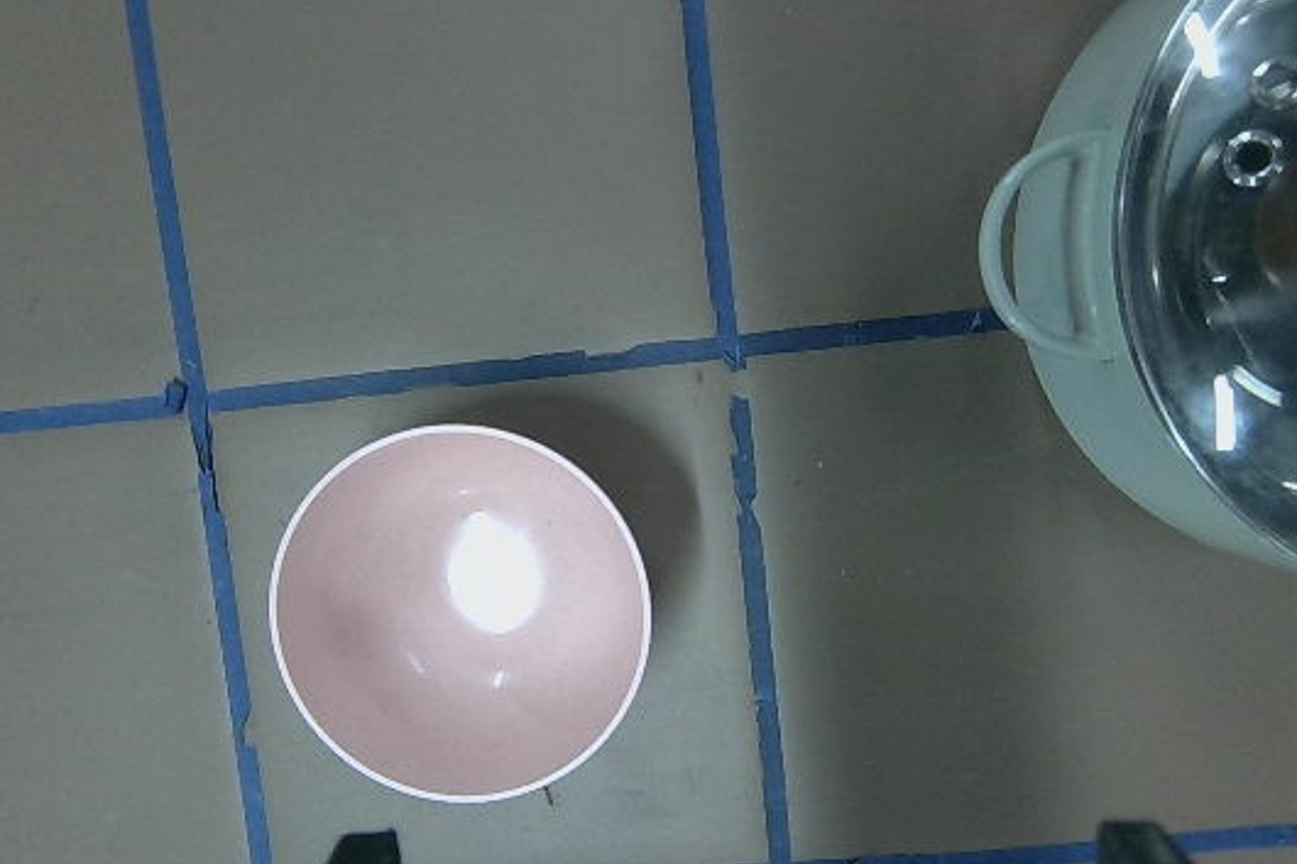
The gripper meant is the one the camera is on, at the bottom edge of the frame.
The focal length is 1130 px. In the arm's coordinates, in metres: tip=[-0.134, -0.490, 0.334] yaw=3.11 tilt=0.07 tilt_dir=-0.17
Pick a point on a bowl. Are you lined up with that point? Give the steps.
Bowl: at (463, 600)
Spot straight below the gripper: (737, 509)
Error right in the image ~ -0.122 m
Error up in the image ~ -0.041 m
Image right, in the arm's axes = (cos(yaw), sin(yaw)) = (cos(3.11), sin(3.11)) = (-1.000, 0.032)
Image up, in the arm's axes = (-sin(yaw), cos(yaw)) = (-0.032, -1.000)
Move = error right * image right + error up * image up = -0.122 * (-1.000, 0.032) + (-0.041) * (-0.032, -1.000) = (0.123, 0.037) m
Target = tip + move = (-0.134, -0.490) + (0.123, 0.037) = (-0.011, -0.453) m
Length of the move = sqrt(0.123**2 + 0.037**2) = 0.128 m
Lined up (within 0.02 m)? 0.128 >= 0.02, so no
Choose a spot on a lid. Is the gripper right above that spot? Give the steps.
Lid: at (1273, 172)
Spot straight below the gripper: (737, 509)
Error right in the image ~ 0.196 m
Error up in the image ~ 0.132 m
Image right, in the arm's axes = (cos(yaw), sin(yaw)) = (cos(3.11), sin(3.11)) = (-1.000, 0.032)
Image up, in the arm's axes = (-sin(yaw), cos(yaw)) = (-0.032, -1.000)
Move = error right * image right + error up * image up = 0.196 * (-1.000, 0.032) + 0.132 * (-0.032, -1.000) = (-0.200, -0.126) m
Target = tip + move = (-0.134, -0.490) + (-0.200, -0.126) = (-0.334, -0.616) m
Length of the move = sqrt((-0.200)**2 + (-0.126)**2) = 0.236 m
Lined up (within 0.02 m)? 0.236 >= 0.02, so no
